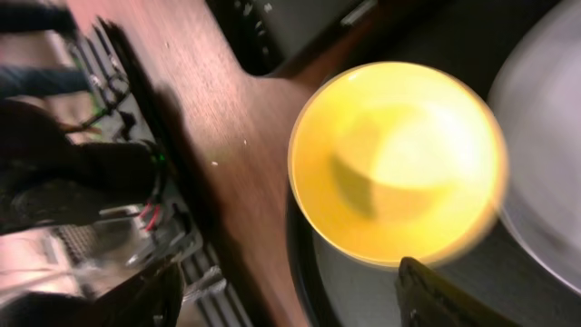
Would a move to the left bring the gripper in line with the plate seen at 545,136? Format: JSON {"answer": false}
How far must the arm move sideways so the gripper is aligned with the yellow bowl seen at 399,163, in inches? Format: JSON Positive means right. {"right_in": 3.2}
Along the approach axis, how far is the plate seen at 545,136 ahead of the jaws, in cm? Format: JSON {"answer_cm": 9.5}
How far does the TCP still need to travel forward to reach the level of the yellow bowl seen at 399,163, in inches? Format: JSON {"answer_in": 4.8}
